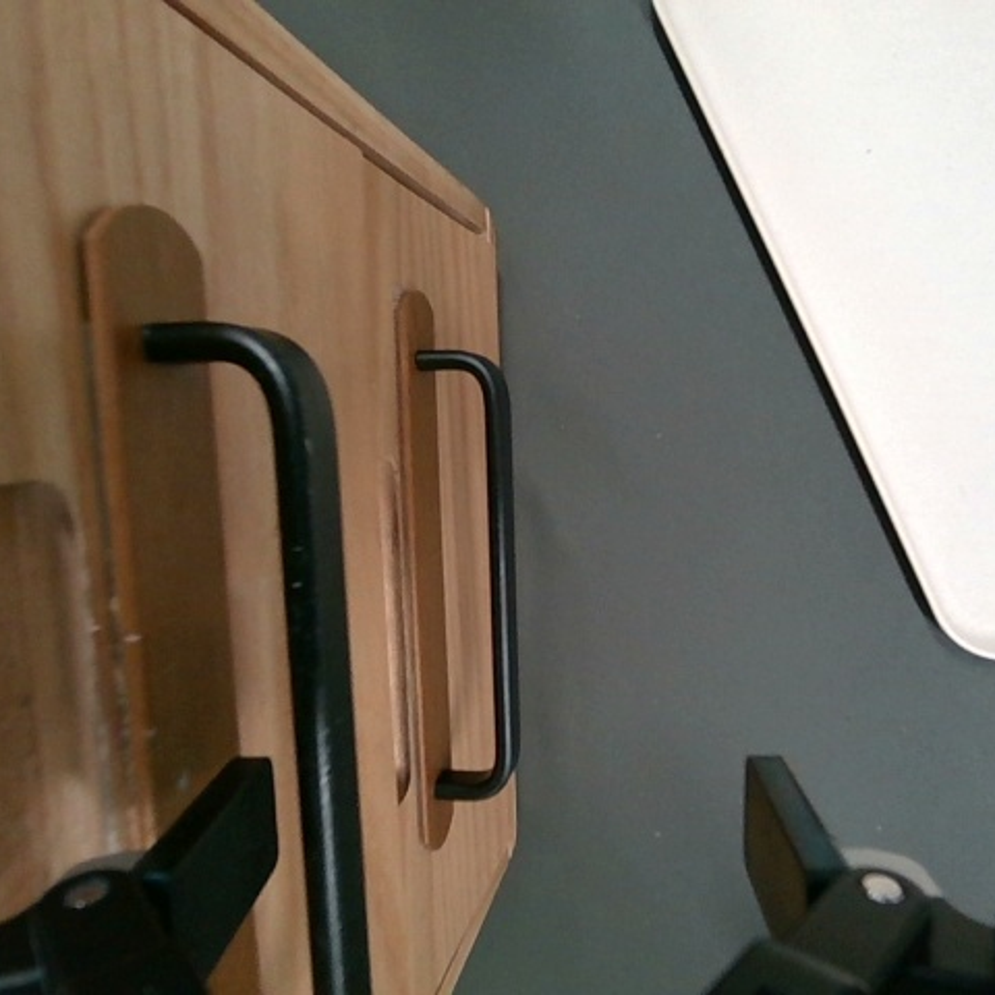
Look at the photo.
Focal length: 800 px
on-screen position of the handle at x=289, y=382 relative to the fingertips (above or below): above
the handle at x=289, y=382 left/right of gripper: left
